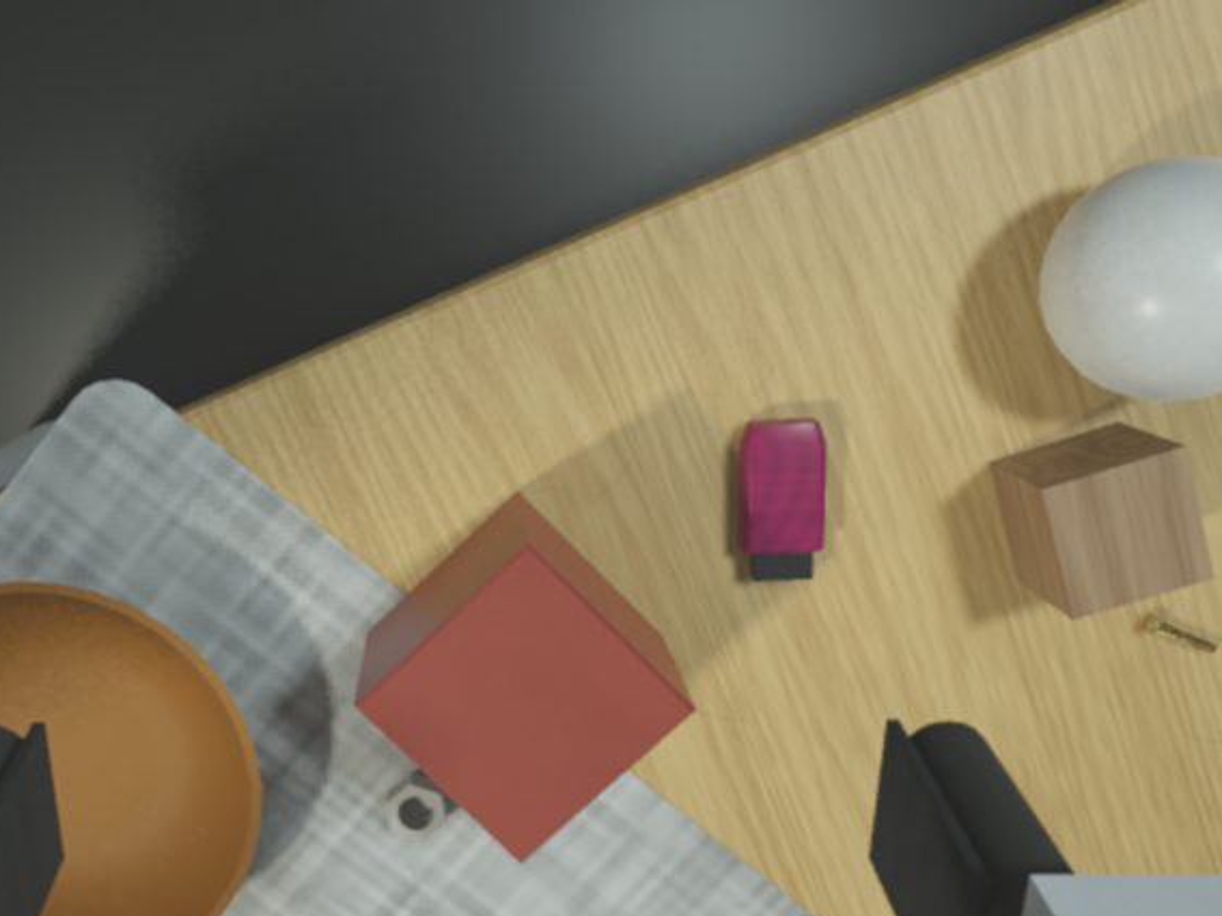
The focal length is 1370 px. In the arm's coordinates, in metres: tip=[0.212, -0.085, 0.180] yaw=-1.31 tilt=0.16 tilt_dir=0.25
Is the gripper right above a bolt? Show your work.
Bolt: pixel (1156, 626)
Where the gripper would land: (457, 469)
Gap right in the image: about 0.194 m
Gap up in the image: about -0.045 m
Image right, in the arm's axes = (cos(yaw), sin(yaw)) = (cos(-1.31), sin(-1.31)) = (0.258, -0.966)
Image up, in the arm's axes = (-sin(yaw), cos(yaw)) = (0.966, 0.258)
Move = gap right * image right + gap up * image up = 0.194 * (0.258, -0.966) + (-0.045) * (0.966, 0.258) = (0.007, -0.199) m
Target = tip + move = (0.212, -0.085) + (0.007, -0.199) = (0.219, -0.284) m
Length of the move = sqrt(0.007^2 + (-0.199)^2) = 0.199 m
Lined up (within 0.02 m)? 0.199 >= 0.02, so no
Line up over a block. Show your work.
Block: pixel (520, 679)
Where the gripper would land: (457, 469)
Gap right in the image: about 0.015 m
Gap up in the image: about -0.040 m
Image right, in the arm's axes = (cos(yaw), sin(yaw)) = (cos(-1.31), sin(-1.31)) = (0.258, -0.966)
Image up, in the arm's axes = (-sin(yaw), cos(yaw)) = (0.966, 0.258)
Move = gap right * image right + gap up * image up = 0.015 * (0.258, -0.966) + (-0.040) * (0.966, 0.258) = (-0.035, -0.025) m
Target = tip + move = (0.212, -0.085) + (-0.035, -0.025) = (0.177, -0.110) m
Length of the move = sqrt((-0.035)^2 + (-0.025)^2) = 0.043 m
Already lined up (within 0.02 m)? 0.043 >= 0.02, so no
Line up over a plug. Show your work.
Plug: pixel (783, 496)
Where the gripper would land: (457, 469)
Gap right in the image: about 0.088 m
Gap up in the image: about -0.006 m
Image right, in the arm's axes = (cos(yaw), sin(yaw)) = (cos(-1.31), sin(-1.31)) = (0.258, -0.966)
Image up, in the arm's axes = (-sin(yaw), cos(yaw)) = (0.966, 0.258)
Move = gap right * image right + gap up * image up = 0.088 * (0.258, -0.966) + (-0.006) * (0.966, 0.258) = (0.017, -0.087) m
Target = tip + move = (0.212, -0.085) + (0.017, -0.087) = (0.229, -0.172) m
Length of the move = sqrt(0.017^2 + (-0.087)^2) = 0.089 m
Already lined up (within 0.02 m)? 0.089 >= 0.02, so no
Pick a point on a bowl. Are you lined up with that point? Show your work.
Bowl: pixel (113, 755)
Where the gripper would land: (457, 469)
Gap right in the image: about -0.100 m
Gap up in the image: about -0.084 m
Image right, in the arm's axes = (cos(yaw), sin(yaw)) = (cos(-1.31), sin(-1.31)) = (0.258, -0.966)
Image up, in the arm's axes = (-sin(yaw), cos(yaw)) = (0.966, 0.258)
Move = gap right * image right + gap up * image up = -0.100 * (0.258, -0.966) + (-0.084) * (0.966, 0.258) = (-0.107, 0.075) m
Target = tip + move = (0.212, -0.085) + (-0.107, 0.075) = (0.105, -0.010) m
Length of the move = sqrt((-0.107)^2 + 0.075^2) = 0.131 m
Lined up (within 0.02 m)? 0.131 >= 0.02, so no
